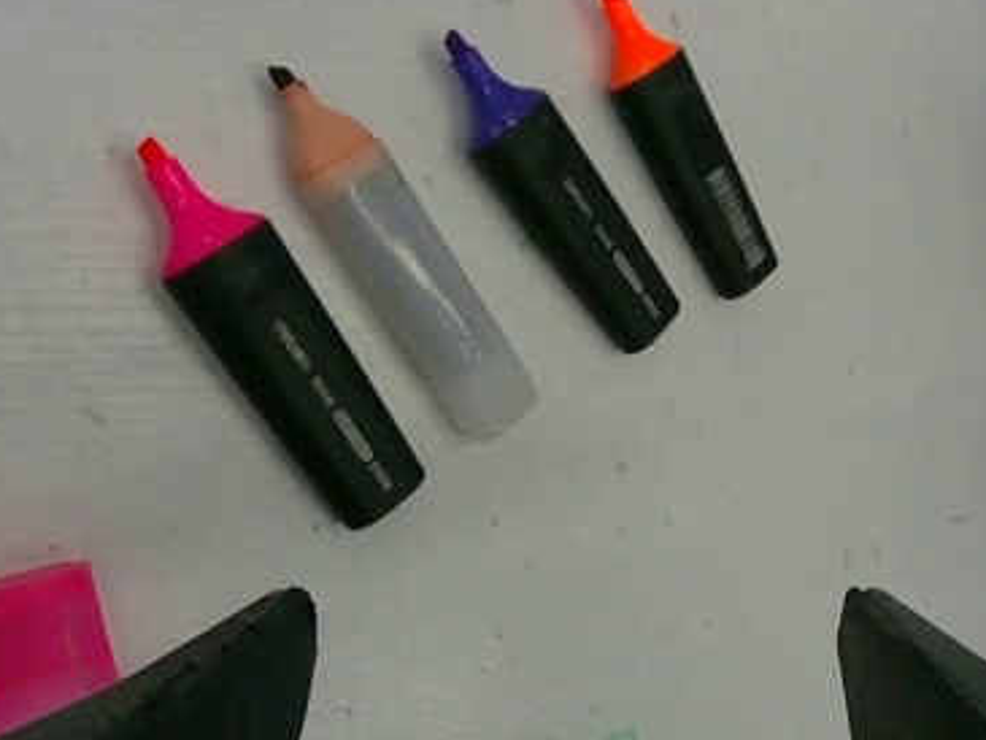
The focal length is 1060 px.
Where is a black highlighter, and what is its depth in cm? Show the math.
Pixel: (528, 149)
Edge pixels: (449, 36), (653, 341)
Size in pixels = √((653 - 449)² + (341 - 36)²) = 367 px
Physical size ≈ 9.8 cm
Depth = focal length · physical size / size in pixels = 1060 · 9.8 / 367 = 28.3 cm
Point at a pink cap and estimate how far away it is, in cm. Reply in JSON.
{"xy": [28, 633], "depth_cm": 20.8}
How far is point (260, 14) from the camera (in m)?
0.248
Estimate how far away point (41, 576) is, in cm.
21.0
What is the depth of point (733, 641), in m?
0.335
